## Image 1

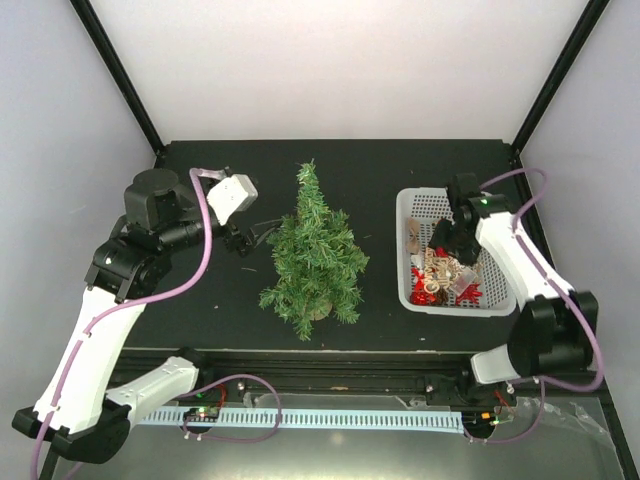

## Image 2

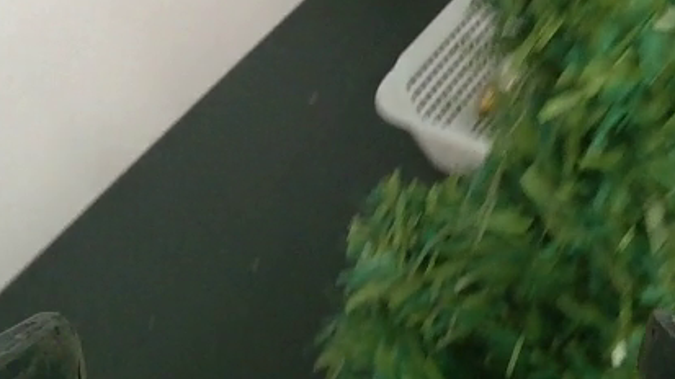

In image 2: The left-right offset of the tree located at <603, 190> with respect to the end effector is 0.05 metres right.
